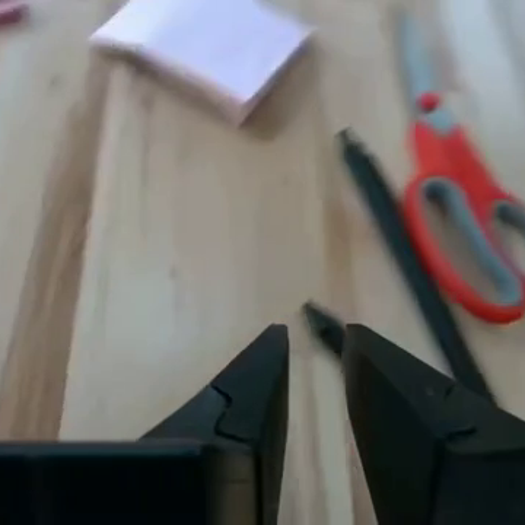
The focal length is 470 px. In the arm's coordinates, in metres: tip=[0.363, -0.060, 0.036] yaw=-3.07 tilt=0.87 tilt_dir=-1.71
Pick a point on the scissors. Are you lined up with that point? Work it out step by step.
Scissors: pixel (452, 183)
Spot straight below the gripper: (270, 400)
Gap right in the image ≈ 0.079 m
Gap up in the image ≈ 0.097 m
Image right, in the arm's axes = (cos(yaw), sin(yaw)) = (cos(-3.07), sin(-3.07)) = (-0.997, -0.072)
Image up, in the arm's axes = (-sin(yaw), cos(yaw)) = (0.072, -0.997)
Move = gap right × image right + gap up × image up = 0.079 × (-0.997, -0.072) + 0.097 × (0.072, -0.997) = (-0.072, -0.102) m
Target = tip + move = (0.363, -0.060) + (-0.072, -0.102) = (0.291, -0.162) m
Distance to move = √((-0.072)² + (-0.102)²) = 0.125 m
Lined up (within 0.02 m)? 0.125 ≥ 0.02, so no
